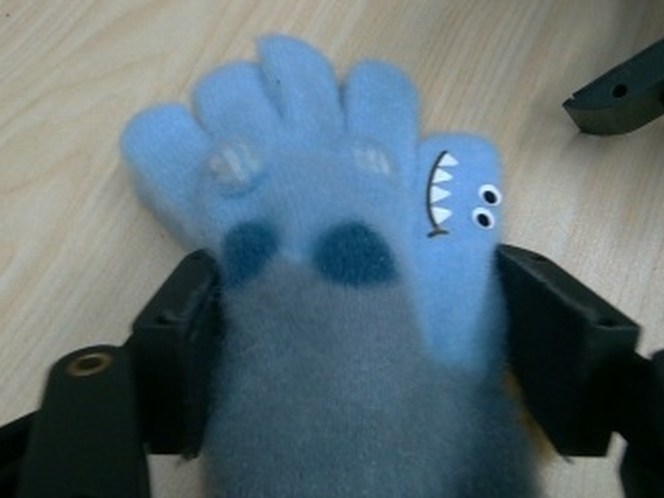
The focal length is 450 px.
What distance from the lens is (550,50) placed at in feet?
0.464

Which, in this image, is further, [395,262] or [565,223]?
[565,223]

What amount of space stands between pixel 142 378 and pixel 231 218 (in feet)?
0.114

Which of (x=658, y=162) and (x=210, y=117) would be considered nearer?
(x=210, y=117)

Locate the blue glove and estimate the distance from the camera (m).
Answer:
(328, 208), 0.086 m

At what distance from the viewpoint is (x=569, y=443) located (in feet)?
0.236

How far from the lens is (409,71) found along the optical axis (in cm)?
13.7

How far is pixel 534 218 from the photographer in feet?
0.394

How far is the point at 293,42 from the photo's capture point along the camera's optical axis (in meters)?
0.110

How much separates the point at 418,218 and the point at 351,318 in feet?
0.091

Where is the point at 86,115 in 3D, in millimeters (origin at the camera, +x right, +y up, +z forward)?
(-72, 39, 129)

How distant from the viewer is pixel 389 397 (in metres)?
0.073

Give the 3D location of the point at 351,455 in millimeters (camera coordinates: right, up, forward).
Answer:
(3, -31, 68)

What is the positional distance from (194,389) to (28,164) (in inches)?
3.70

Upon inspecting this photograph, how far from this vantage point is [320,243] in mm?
84

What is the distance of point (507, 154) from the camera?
12.7 centimetres

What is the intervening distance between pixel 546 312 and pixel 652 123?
0.302 feet

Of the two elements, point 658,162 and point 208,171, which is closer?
point 208,171
